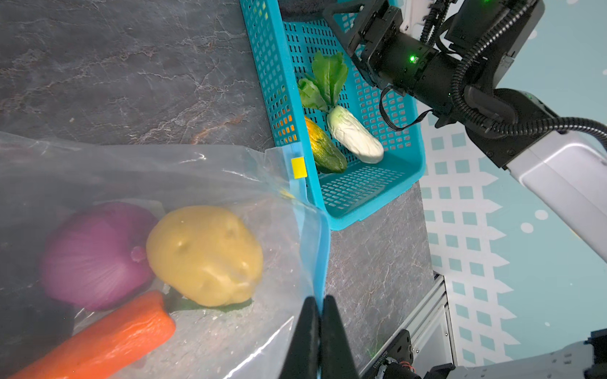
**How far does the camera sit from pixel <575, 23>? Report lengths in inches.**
about 14.9 in

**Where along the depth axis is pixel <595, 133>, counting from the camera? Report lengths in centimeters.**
about 18.6 cm

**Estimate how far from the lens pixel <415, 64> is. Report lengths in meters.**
about 0.272 m

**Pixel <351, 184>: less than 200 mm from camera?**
no

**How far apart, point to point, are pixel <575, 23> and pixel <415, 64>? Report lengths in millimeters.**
about 380 mm

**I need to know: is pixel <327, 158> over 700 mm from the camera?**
no

